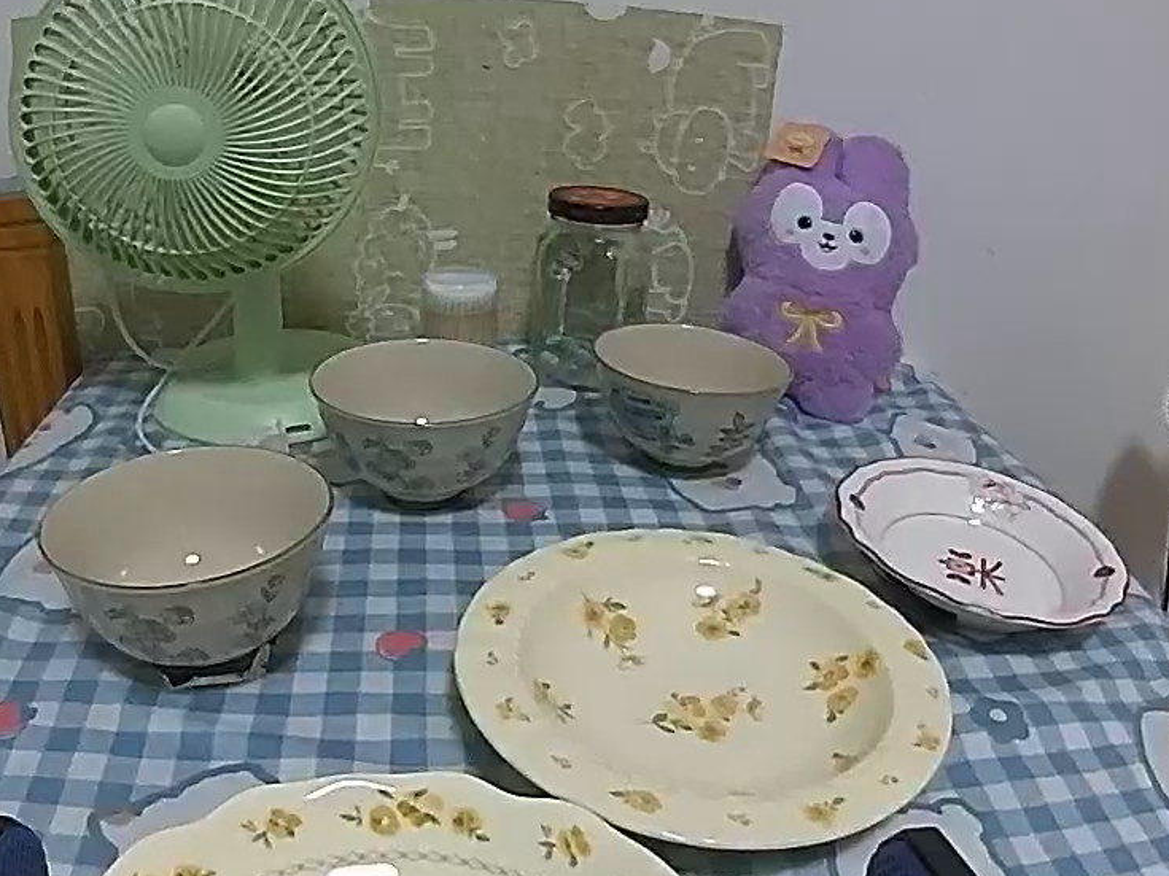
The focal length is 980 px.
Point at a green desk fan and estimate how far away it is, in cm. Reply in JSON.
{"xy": [199, 102], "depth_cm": 47.0}
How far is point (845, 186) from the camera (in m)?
0.656
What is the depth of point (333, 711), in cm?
40.8
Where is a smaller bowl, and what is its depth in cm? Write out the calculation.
Pixel: (694, 396)
Edge pixels: (606, 396), (781, 396)
Size in pixels = 781 - 606 = 175 px
True size ≈ 10.4 cm
Distance = focal length × true size / size in pixels = 980 × 10.4 / 175 = 58.2 cm
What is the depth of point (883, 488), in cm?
54.1
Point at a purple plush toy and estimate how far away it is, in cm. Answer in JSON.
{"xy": [826, 237], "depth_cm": 65.1}
